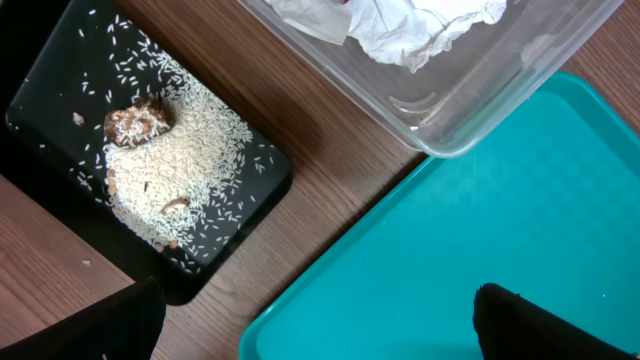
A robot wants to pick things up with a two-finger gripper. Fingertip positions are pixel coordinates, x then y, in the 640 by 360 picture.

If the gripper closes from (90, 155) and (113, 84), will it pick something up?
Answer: No

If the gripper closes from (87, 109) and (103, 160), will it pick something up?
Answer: No

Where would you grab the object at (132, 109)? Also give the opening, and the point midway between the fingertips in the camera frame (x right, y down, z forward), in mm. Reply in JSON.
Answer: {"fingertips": [[129, 95], [155, 153]], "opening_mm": 57, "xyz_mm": [-167, -53, 303]}

